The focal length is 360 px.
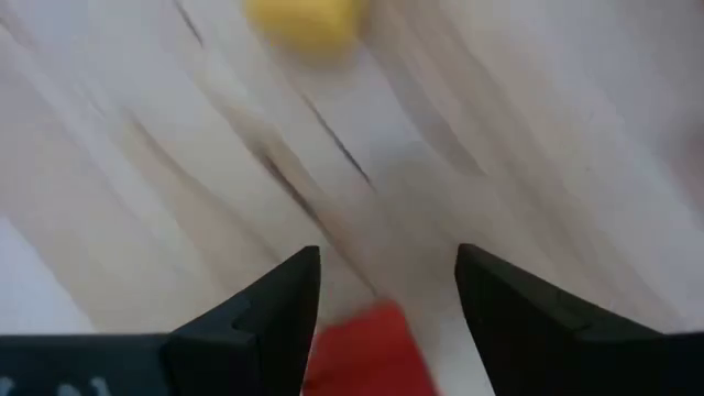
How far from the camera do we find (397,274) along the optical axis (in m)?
0.114

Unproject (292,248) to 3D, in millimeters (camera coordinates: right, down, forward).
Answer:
(-21, 15, 114)

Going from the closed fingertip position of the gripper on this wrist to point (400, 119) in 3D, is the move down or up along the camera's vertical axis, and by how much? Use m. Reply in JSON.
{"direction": "up", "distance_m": 0.044}

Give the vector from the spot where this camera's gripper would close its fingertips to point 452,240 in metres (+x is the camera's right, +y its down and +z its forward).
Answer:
(0.020, -0.006, 0.004)

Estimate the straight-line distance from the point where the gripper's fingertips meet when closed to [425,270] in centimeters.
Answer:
1.2

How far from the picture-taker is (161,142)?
0.113 meters

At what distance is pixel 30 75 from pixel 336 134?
101 millimetres

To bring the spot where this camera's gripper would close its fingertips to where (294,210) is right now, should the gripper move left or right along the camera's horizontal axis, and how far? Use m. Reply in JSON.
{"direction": "left", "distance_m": 0.031}

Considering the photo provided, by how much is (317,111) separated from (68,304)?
0.340 ft

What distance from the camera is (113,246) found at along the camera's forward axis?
0.115 m

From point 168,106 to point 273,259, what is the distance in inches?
2.33

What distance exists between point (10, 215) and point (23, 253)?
1.3 cm

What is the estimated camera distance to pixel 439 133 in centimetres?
11.2

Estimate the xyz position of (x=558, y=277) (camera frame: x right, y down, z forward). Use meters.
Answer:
(0.064, 0.025, 0.113)

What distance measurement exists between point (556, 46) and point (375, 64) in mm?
57

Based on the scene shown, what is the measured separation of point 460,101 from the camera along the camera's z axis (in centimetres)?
11.1

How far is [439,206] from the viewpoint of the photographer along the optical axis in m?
0.113

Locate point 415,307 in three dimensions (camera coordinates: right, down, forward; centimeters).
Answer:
(1.9, 3.4, 11.4)

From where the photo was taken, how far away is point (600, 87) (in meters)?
0.110

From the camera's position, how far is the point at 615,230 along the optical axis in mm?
112

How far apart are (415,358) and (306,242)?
5.0 centimetres

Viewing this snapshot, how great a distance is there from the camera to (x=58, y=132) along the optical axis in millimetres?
114
